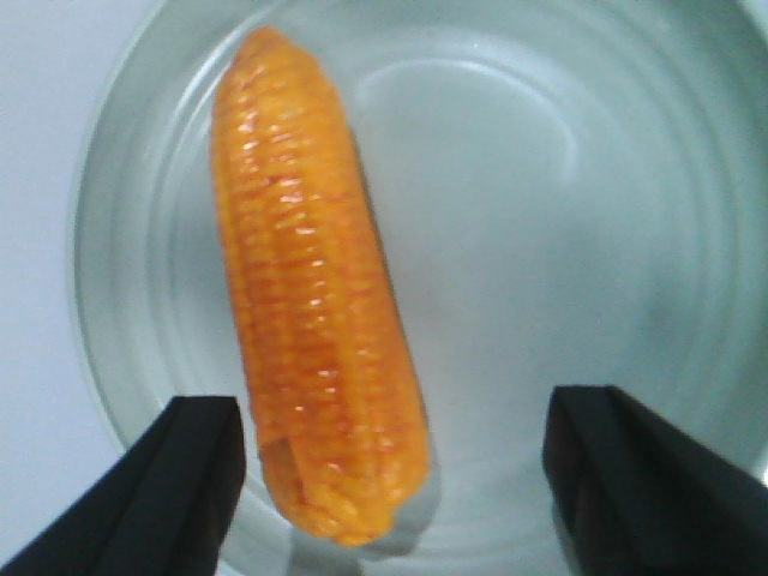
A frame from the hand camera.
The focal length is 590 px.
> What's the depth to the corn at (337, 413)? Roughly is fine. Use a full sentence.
From the look of it, the corn at (337, 413) is 142 mm from the camera.
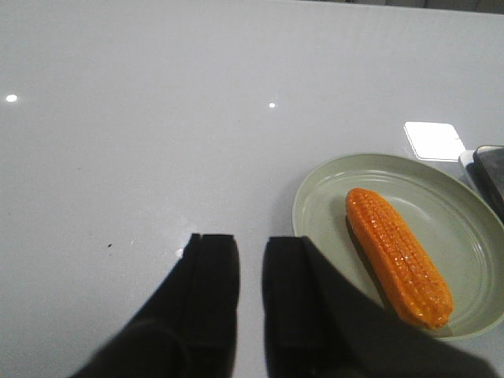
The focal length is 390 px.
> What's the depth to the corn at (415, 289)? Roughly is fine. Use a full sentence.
From the look of it, the corn at (415, 289) is 295 mm from the camera.
